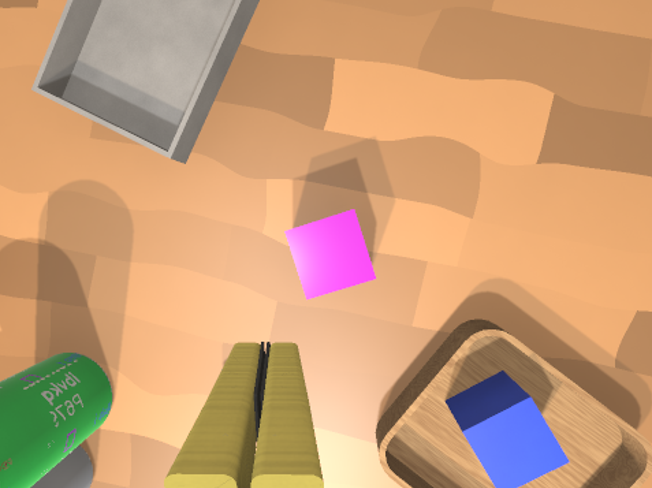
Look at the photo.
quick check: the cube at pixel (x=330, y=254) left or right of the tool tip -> right
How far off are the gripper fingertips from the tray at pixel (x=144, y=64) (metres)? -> about 0.280m
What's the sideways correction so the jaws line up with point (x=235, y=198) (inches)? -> left: 1.6in
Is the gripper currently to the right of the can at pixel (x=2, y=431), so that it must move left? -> yes
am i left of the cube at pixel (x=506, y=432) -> yes
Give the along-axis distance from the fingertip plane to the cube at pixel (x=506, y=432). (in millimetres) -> about 105mm
